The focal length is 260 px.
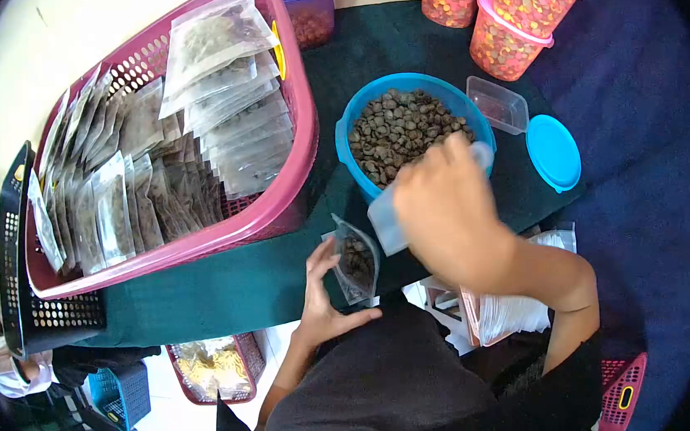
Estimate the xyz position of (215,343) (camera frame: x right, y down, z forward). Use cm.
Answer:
(-55.2, 55.7, 88.8)

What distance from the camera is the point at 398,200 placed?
173 millimetres

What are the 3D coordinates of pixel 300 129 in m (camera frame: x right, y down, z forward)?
(-0.031, -0.060, 0.168)

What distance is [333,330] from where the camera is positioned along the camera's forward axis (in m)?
0.29

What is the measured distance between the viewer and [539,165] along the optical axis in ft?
1.53

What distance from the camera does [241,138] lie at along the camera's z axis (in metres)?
0.32

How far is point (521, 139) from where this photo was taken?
0.47 metres

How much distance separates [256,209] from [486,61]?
671 mm

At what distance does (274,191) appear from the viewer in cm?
16.0

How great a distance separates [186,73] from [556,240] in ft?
2.65

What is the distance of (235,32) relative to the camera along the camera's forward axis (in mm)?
214

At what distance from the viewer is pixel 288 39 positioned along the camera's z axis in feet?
0.61

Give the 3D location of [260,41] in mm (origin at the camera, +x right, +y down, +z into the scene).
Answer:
(-89, -185, 213)

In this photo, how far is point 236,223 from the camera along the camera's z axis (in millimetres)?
162

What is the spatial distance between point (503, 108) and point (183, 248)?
683 mm

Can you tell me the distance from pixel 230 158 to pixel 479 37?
644 millimetres
